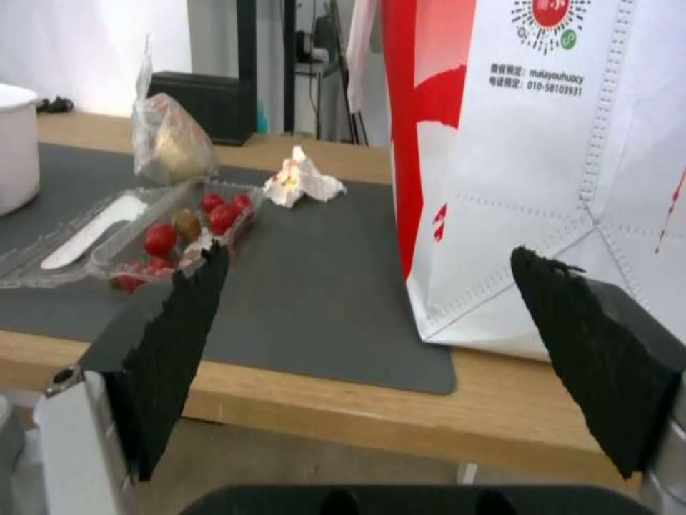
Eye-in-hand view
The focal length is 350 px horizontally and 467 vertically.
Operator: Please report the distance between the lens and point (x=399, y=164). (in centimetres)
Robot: 31.3 centimetres or so.
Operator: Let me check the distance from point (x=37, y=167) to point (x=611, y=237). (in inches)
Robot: ~24.6 inches
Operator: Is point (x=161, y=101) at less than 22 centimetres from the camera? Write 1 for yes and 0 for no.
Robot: 0
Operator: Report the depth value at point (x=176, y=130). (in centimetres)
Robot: I'd estimate 48.5 centimetres.
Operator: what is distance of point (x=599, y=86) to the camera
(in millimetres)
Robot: Approximately 217 millimetres.
